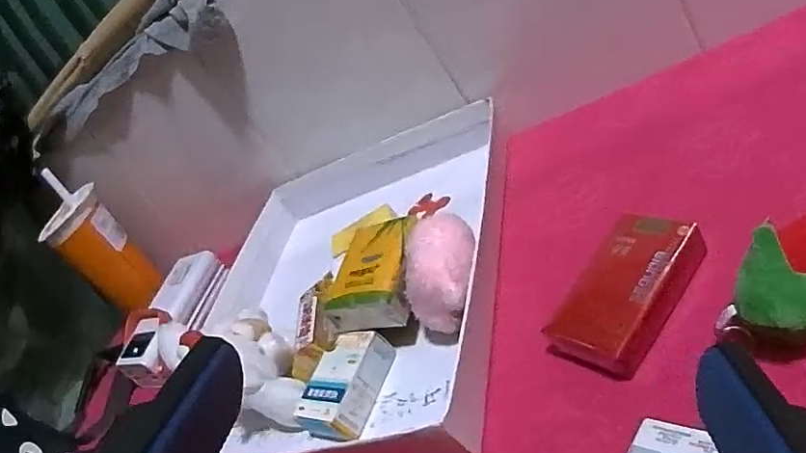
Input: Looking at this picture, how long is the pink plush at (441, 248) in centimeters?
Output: 7.1
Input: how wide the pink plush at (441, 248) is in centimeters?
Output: 3.6
